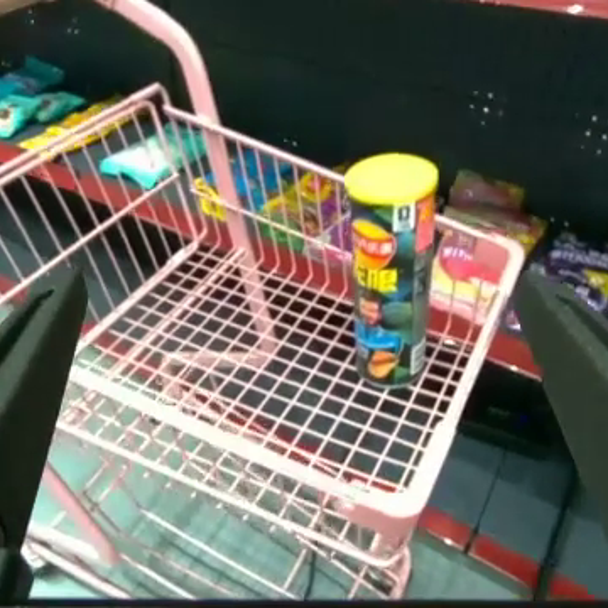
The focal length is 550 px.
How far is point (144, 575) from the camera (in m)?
0.972
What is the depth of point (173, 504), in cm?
105.8
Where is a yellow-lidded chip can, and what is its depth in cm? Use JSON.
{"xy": [392, 179], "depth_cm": 41.8}
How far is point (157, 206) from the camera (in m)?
0.918
